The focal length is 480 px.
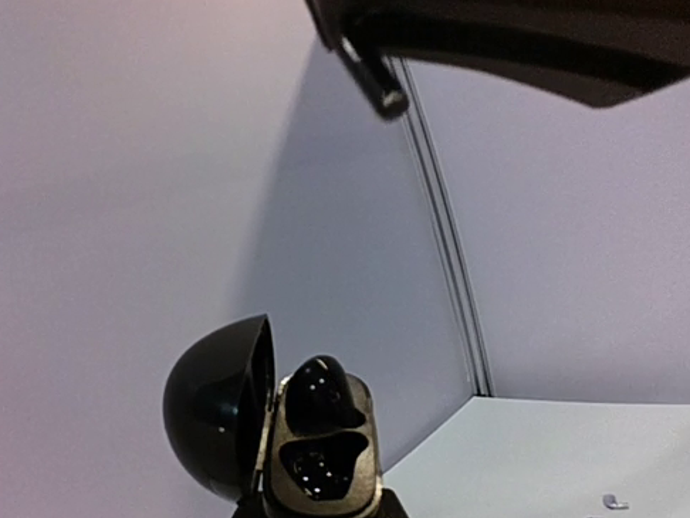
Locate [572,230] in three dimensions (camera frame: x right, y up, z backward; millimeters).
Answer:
(365, 46, -716)

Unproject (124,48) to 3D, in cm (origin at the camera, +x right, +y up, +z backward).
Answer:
(-25.8, 25.0, -49.2)

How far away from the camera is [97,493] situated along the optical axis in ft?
1.385

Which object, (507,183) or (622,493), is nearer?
(622,493)

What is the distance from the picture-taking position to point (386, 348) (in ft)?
2.443

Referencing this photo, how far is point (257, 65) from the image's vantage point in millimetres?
630

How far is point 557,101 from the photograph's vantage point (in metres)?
0.671

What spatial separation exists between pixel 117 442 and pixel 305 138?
1.548ft

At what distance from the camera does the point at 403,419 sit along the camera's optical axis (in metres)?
0.752

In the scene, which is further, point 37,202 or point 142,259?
point 142,259

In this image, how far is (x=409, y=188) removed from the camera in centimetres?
83.2

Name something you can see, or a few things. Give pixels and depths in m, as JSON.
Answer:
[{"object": "black charging case", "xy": [321, 476], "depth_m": 0.076}]

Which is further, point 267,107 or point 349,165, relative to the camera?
point 349,165

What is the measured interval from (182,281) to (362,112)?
0.418 metres

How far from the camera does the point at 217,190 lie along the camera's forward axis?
570 mm

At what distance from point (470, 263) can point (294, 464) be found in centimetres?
83.8

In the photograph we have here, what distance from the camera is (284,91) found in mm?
659

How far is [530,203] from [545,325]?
21.6 centimetres
